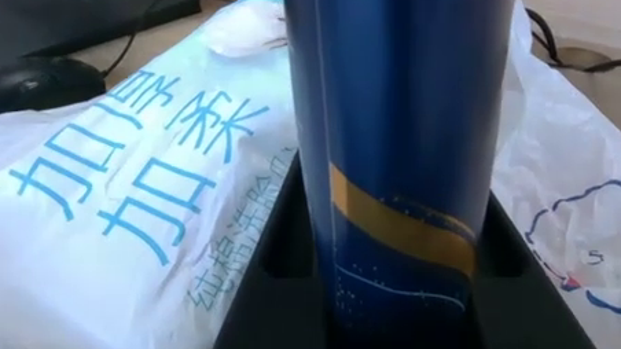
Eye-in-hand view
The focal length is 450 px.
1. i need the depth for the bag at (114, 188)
roughly 5.1 inches
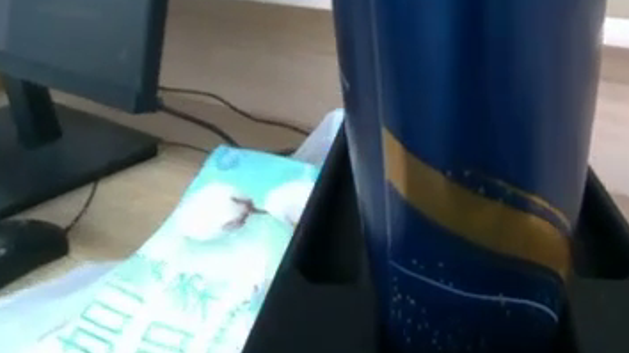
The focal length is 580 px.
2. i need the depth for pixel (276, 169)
roughly 14.7 inches
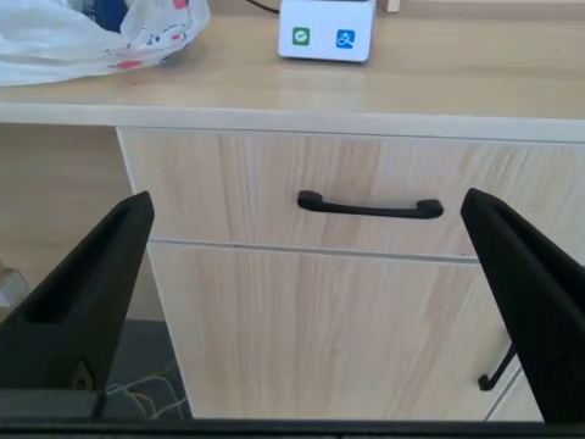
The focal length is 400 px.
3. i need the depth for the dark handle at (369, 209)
roughly 14.3 inches
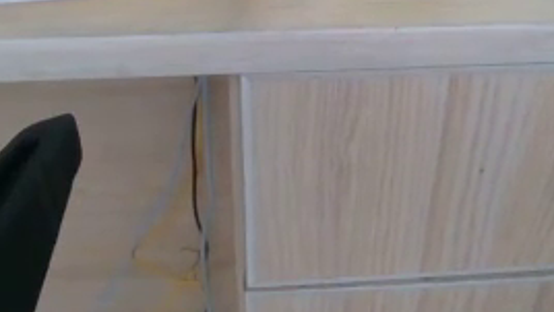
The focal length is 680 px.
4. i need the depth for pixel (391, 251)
roughly 15.0 inches
